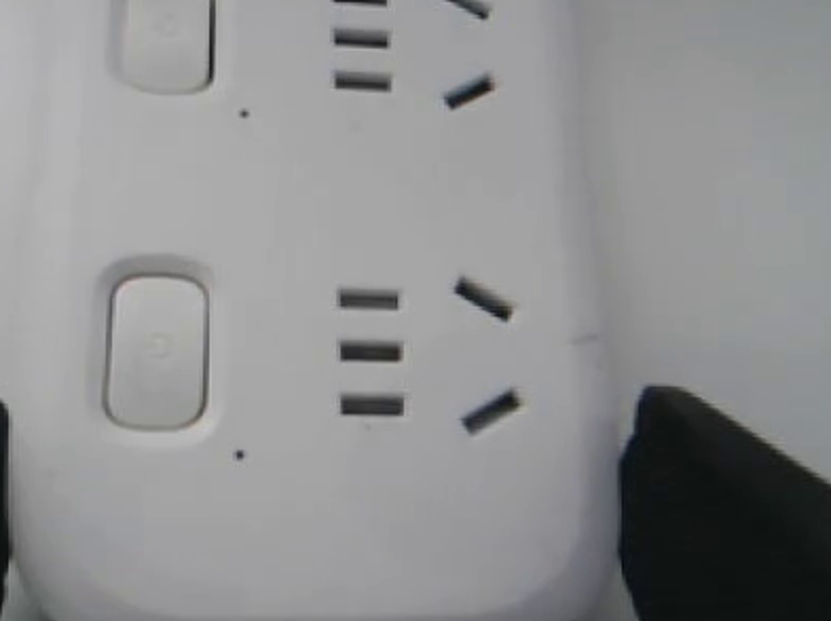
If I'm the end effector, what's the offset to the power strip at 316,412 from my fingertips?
0.001 m to the left, 0.011 m up and 0.003 m forward to reach the power strip at 316,412.
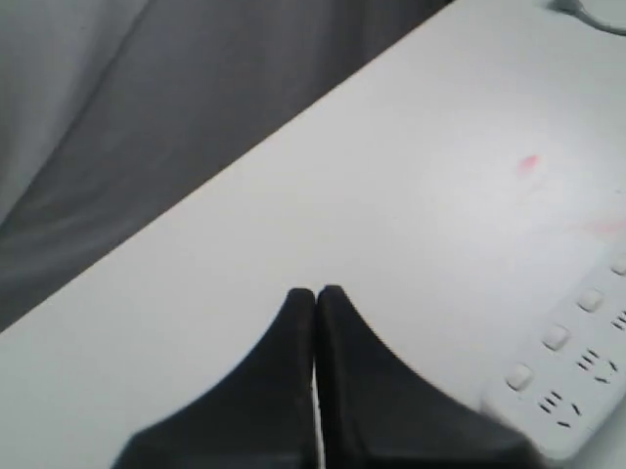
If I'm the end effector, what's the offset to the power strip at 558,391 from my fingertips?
0.171 m to the right, 0.165 m down and 0.174 m forward to reach the power strip at 558,391.
